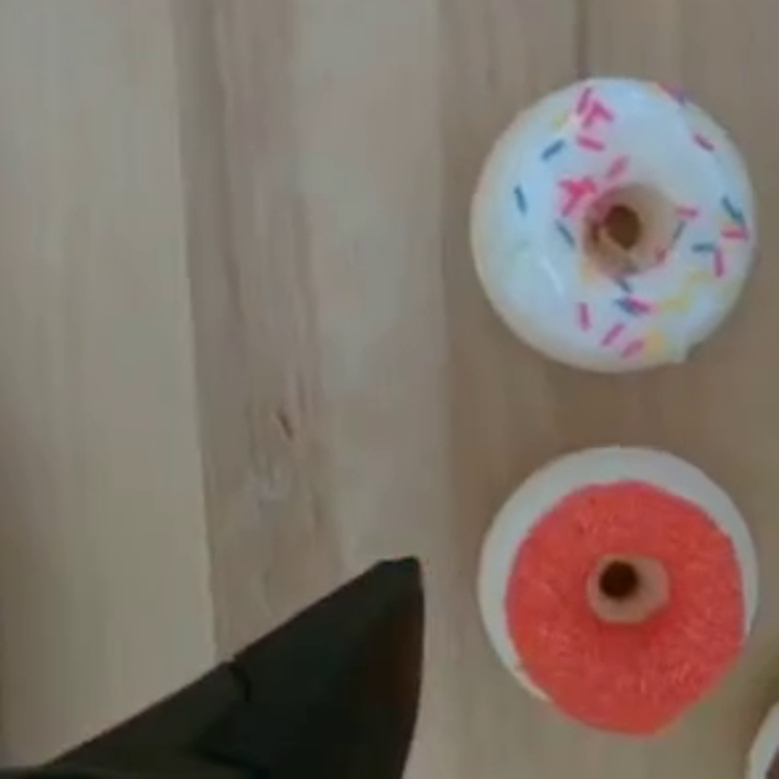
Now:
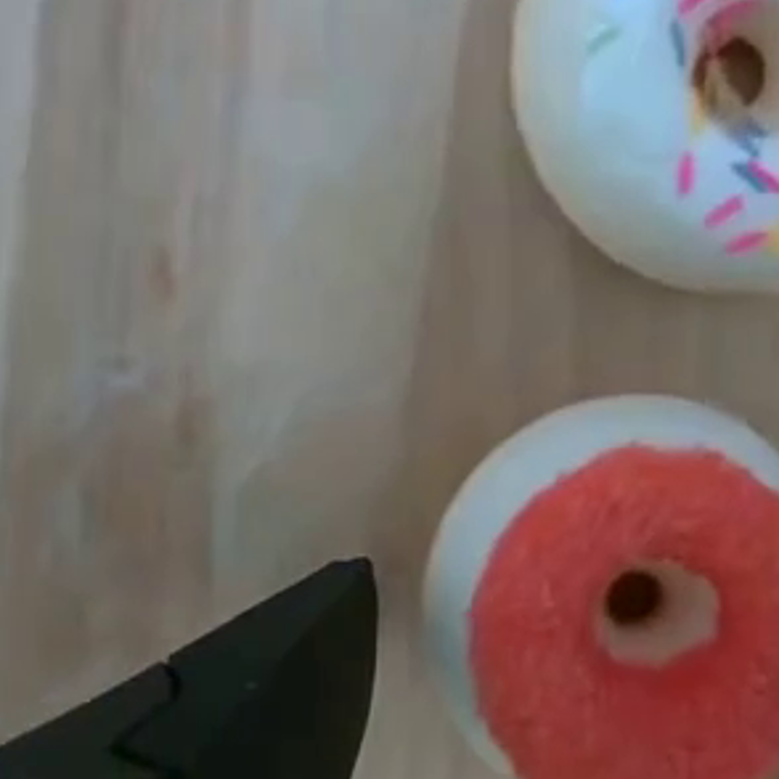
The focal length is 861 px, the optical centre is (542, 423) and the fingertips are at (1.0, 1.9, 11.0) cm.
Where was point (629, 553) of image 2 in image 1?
[596, 555]
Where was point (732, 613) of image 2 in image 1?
[677, 582]
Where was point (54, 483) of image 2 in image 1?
[243, 569]
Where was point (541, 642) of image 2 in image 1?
[551, 617]
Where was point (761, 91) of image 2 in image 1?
[638, 238]
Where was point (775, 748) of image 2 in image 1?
[717, 666]
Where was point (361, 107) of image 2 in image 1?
[388, 300]
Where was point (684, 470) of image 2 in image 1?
[620, 497]
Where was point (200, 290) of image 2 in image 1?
[309, 430]
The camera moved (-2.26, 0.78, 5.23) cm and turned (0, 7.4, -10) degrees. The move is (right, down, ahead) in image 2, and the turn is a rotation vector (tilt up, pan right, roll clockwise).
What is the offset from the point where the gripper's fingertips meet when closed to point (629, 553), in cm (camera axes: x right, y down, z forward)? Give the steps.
Same point in image 1: (596, 555)
Lens distortion: small
Without the rotation = (596, 555) rotated by (0, -7.4, 10) degrees = (461, 553)
Disparity in x = 461 - 629 = -168 px
Pixels from centre = 461 - 542 = -81 px
Depth = (focal length · move right - pixels from centre · move ahead) / disparity = (861 · (-2.26) - (-81) · 5.23) / (-168) = (-1945.86 - (-423.63)) / (-168) = -1522.23 / (-168) = 9.1 cm
Right of the camera = (x - centre x) · depth / focal length = (629 - 542) · 9.1 / 861 = 0.9 cm
Down from the camera = (y - centre y) · depth / focal length = (553 - 423) · 9.1 / 861 = 1.4 cm
Offset = (right, down, depth) - fingertips = (0.9, 1.4, 9.1) - (1.0, 1.9, 11.0) = (-0.1, -0.5, -1.9) cm
Between the fingers? maybe
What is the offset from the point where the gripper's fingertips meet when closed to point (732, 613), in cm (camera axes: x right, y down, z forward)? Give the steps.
Same point in image 1: (677, 582)
Lens distortion: small
Without the rotation = (677, 582) rotated by (0, -7.4, 10) degrees = (536, 592)
Disparity in x = 536 - 732 = -196 px
Pixels from centre = 536 - 542 = -6 px
Depth = (focal length · move right - pixels from centre · move ahead) / disparity = (861 · (-2.26) - (-6) · 5.23) / (-196) = (-1945.86 - (-31.38)) / (-196) = -1914.48 / (-196) = 9.8 cm
Right of the camera = (x - centre x) · depth / focal length = (732 - 542) · 9.8 / 861 = 2.2 cm
Down from the camera = (y - centre y) · depth / focal length = (613 - 423) · 9.8 / 861 = 2.2 cm
Offset = (right, down, depth) - fingertips = (2.2, 2.2, 9.8) - (1.0, 1.9, 11.0) = (1.2, 0.3, -1.2) cm
Between the fingers? yes
